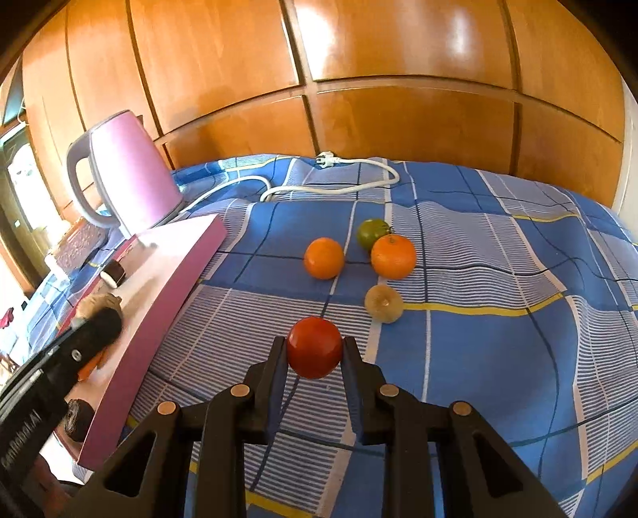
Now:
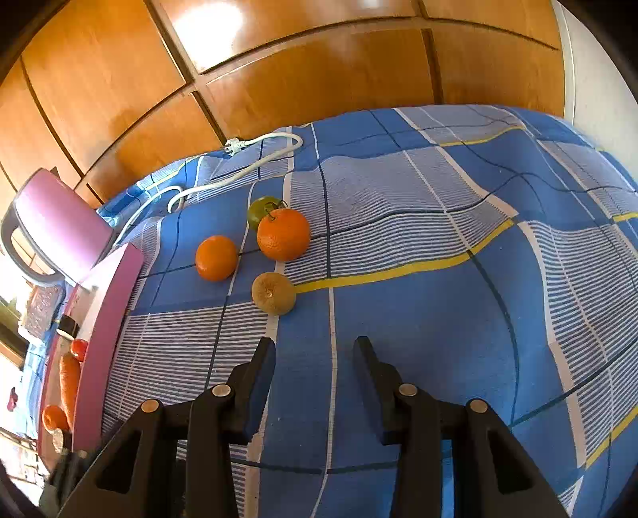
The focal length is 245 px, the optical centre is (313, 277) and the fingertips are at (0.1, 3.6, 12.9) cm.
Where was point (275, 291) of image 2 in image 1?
[391, 302]
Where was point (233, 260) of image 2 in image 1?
[341, 265]
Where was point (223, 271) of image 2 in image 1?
[331, 272]
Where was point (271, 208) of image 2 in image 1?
[386, 231]
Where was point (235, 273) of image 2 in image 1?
[338, 277]
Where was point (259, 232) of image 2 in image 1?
[376, 249]
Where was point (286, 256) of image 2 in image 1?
[392, 275]
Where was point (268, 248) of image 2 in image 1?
[381, 264]
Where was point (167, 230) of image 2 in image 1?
[258, 216]
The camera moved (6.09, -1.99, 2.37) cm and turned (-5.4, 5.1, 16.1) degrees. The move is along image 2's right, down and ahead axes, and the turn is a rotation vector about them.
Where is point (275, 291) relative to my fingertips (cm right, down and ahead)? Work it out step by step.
Match in image 1: (391, 302)
Lens distortion: small
Corrected for the turn = (391, 302) rotated by (5.4, -5.1, -16.1) degrees = (368, 260)
Parallax in x = 368 - 275 = 93 px
Pixels from centre = 368 - 313 = 55 px
Depth = (focal length × move right - pixels from centre × move ahead) / parallax = (245 × 6.09 - 55 × 2.37) / 93 = (1492.05 - 130.35) / 93 = 1361.7 / 93 = 14.6 cm
Right of the camera = (x - centre x) × depth / focal length = (275 - 313) × 14.6 / 245 = -2.3 cm
Down from the camera = (y - centre y) × depth / focal length = (291 - 277) × 14.6 / 245 = 0.8 cm
From the fingertips = (right, down, depth) - fingertips = (-2.3, 0.8, 14.6) - (0.1, 3.6, 12.9) = (-2.4, -2.8, 1.7) cm
If I closed now, would that point be between the fingertips? no
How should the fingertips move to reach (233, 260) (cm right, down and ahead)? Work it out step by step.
Match in image 1: (341, 265)
Lens distortion: small
Corrected for the turn = (341, 265) rotated by (5.4, -5.1, -16.1) degrees = (312, 238)
Parallax in x = 312 - 233 = 79 px
Pixels from centre = 312 - 313 = -1 px
Depth = (focal length × move right - pixels from centre × move ahead) / parallax = (245 × 6.09 - (-1) × 2.37) / 79 = (1492.05 - (-2.37)) / 79 = 1494.42 / 79 = 18.9 cm
Right of the camera ≈ -6.5 cm
Down from the camera ≈ -1.4 cm
From the fingertips = (right, down, depth) - fingertips = (-6.5, -1.4, 18.9) - (0.1, 3.6, 12.9) = (-6.6, -5.0, 6.0) cm
If I closed now, would that point be between the fingertips? no
